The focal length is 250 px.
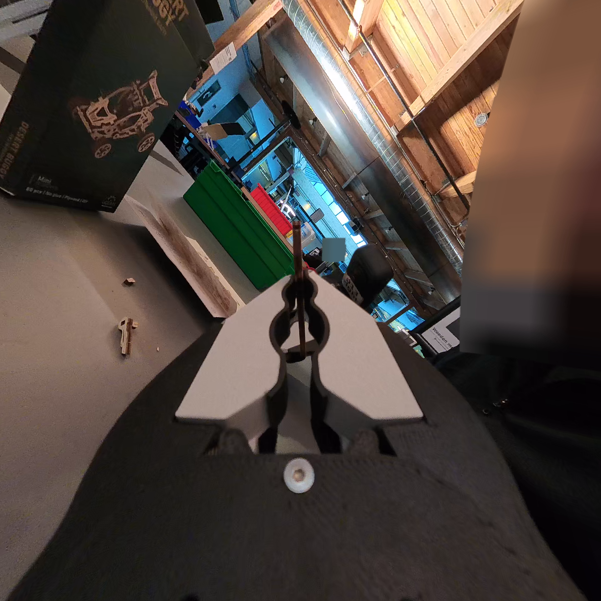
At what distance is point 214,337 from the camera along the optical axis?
0.289 ft

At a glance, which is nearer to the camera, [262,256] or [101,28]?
[101,28]

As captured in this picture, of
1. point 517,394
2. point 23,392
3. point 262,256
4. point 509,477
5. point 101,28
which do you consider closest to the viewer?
point 509,477

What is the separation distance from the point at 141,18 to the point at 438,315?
2.703 ft

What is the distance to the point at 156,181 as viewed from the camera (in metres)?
0.47

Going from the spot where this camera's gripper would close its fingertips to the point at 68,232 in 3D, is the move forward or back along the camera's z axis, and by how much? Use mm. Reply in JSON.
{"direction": "forward", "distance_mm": 41}

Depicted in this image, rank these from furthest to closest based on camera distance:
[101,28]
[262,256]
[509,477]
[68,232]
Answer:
[262,256]
[68,232]
[101,28]
[509,477]

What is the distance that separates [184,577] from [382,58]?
5.10 meters

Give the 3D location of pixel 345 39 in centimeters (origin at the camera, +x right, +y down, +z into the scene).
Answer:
(64.6, -378.1, 365.4)

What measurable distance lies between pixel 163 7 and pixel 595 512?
46.2 centimetres

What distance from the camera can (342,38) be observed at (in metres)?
3.67

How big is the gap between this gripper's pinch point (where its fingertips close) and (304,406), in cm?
25.3

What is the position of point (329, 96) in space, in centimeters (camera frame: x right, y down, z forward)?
(45.1, -321.4, 396.8)

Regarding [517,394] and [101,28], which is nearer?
[101,28]

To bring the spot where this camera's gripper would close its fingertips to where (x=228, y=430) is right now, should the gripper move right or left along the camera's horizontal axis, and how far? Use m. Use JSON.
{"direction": "left", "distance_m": 0.017}

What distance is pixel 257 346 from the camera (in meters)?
0.08

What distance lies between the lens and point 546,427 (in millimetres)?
226

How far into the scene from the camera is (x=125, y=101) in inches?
7.33

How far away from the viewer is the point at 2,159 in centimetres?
15.7

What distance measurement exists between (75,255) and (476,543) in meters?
0.25

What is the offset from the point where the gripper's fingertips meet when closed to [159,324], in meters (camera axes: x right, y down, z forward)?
(-0.117, 0.035, 0.057)

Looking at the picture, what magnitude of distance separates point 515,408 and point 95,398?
0.35 meters

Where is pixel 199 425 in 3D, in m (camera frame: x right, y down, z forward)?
(-0.025, 0.031, 0.062)

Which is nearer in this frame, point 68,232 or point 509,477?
point 509,477

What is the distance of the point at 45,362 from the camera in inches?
4.79

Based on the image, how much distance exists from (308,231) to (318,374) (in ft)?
6.30

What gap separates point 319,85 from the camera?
3945mm
